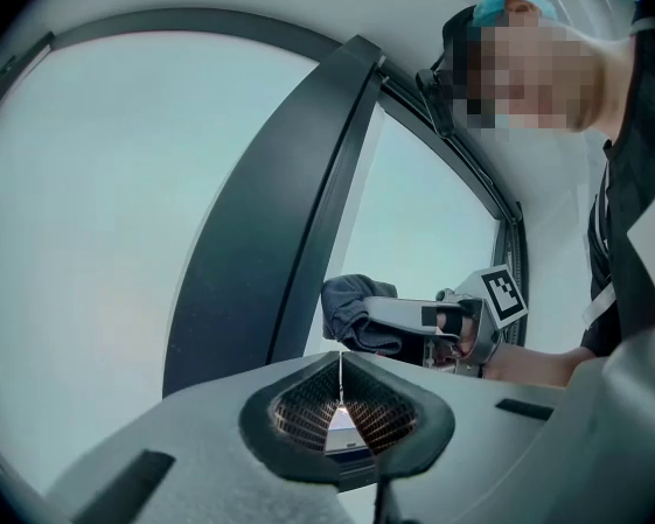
- Is the post at pixel (279, 226) set back farther from the camera than the cloth at pixel (347, 309)? Reply YES or NO.
- NO.
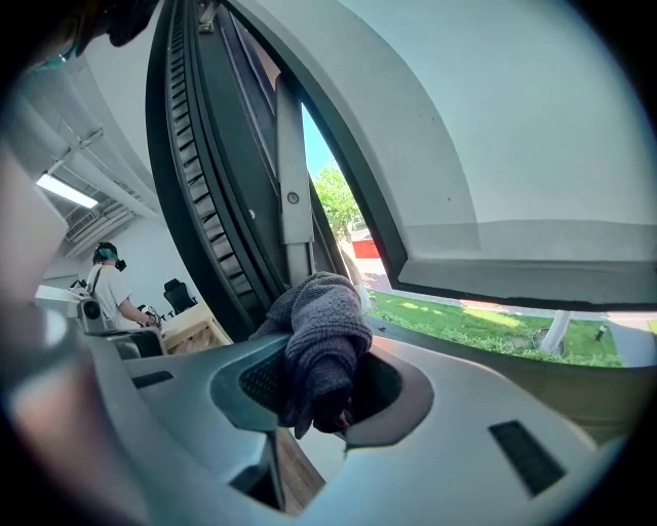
- Is the spot at pixel (387, 378) set back farther from the camera than the spot at pixel (450, 178)? Reply YES or NO.
- NO.
